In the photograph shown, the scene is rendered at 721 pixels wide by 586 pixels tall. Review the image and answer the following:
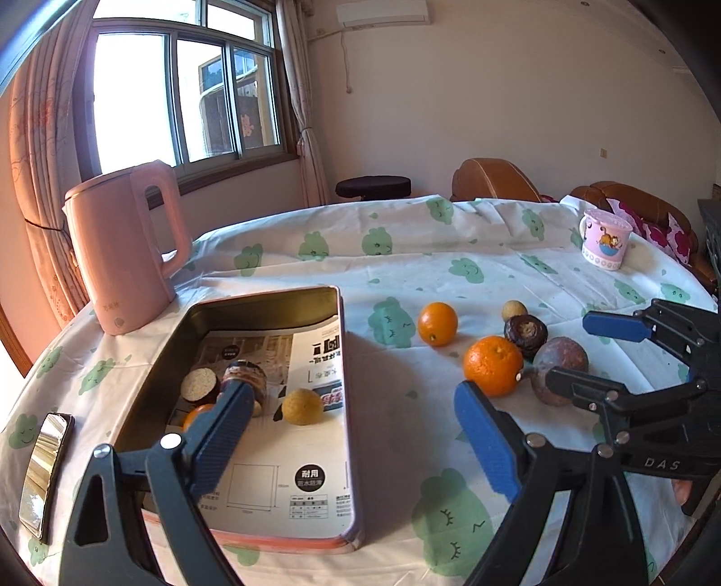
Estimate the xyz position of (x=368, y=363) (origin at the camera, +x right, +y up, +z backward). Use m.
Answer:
(0.013, -0.044, -0.221)

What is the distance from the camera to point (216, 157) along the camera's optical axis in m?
1.30

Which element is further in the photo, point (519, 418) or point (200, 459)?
point (519, 418)

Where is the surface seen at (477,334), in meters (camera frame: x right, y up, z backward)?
(0.115, -0.024, -0.234)

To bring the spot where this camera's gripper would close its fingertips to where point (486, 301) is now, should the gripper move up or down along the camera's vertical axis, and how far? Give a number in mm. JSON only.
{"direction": "up", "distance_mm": 42}

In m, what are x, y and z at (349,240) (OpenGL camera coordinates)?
(-0.004, 0.098, -0.389)

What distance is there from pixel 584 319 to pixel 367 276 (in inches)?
9.74

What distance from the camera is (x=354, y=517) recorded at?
0.09 meters

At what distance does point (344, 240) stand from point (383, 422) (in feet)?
0.92

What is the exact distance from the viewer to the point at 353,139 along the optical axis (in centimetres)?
216.4

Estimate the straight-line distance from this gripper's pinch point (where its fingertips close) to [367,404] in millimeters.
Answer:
66

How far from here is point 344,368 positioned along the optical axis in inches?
6.16

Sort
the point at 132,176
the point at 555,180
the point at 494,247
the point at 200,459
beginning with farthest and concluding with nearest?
1. the point at 555,180
2. the point at 494,247
3. the point at 132,176
4. the point at 200,459

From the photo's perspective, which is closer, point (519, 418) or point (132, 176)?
point (519, 418)

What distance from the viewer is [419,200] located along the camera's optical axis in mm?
423

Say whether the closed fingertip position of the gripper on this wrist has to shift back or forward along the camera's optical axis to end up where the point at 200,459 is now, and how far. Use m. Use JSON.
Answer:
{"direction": "back", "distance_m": 0.068}

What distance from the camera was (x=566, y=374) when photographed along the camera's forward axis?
0.12 metres

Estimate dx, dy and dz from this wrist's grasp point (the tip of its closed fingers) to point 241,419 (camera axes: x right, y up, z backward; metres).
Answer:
(-0.043, -0.009, 0.035)

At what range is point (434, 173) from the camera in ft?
7.15

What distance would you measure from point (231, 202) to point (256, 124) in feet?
2.66

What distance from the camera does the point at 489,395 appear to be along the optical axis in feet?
0.56

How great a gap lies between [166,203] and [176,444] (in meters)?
0.35

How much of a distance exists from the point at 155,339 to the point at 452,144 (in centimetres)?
252.0

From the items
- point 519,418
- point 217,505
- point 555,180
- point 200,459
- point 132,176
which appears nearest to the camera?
point 200,459

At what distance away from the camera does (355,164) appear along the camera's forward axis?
229.3 centimetres

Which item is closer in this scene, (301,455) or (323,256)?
(301,455)
